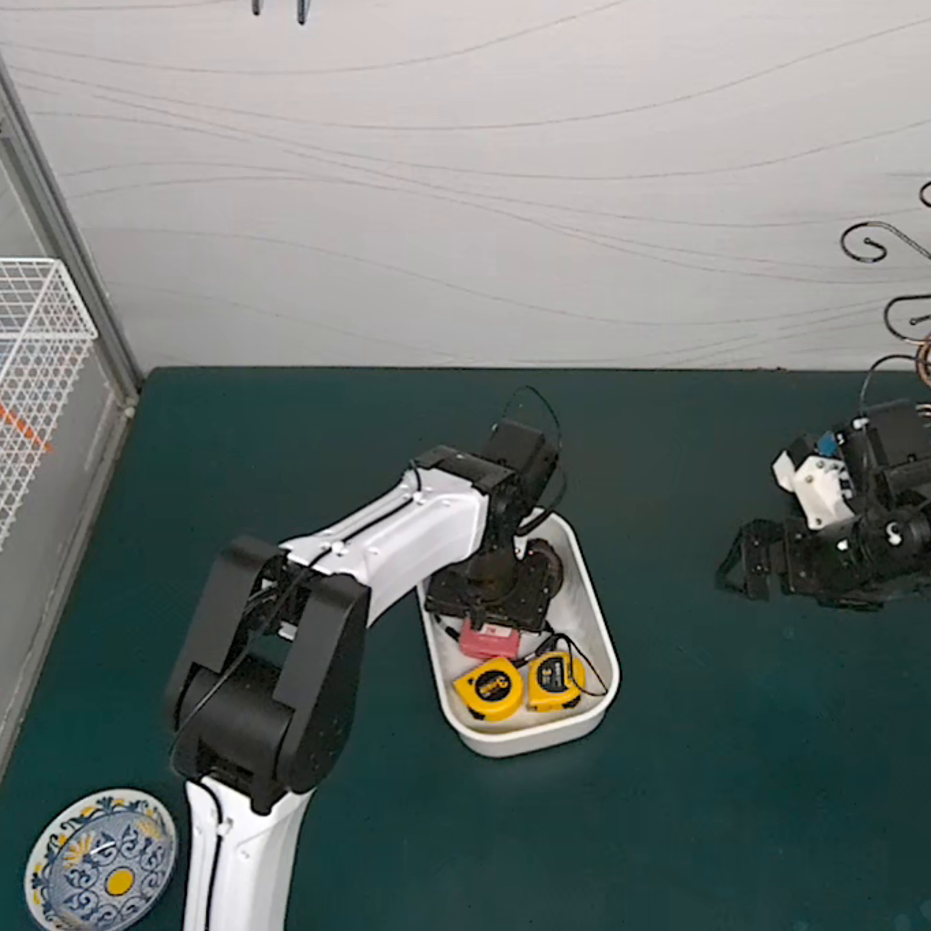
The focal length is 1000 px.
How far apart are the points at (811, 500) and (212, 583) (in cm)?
49.4
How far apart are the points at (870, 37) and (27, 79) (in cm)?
80.9
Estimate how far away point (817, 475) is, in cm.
85.6
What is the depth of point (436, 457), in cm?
75.9
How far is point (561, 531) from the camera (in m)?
1.010
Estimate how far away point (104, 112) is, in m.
0.981
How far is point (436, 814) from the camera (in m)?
0.877
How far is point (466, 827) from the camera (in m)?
0.898
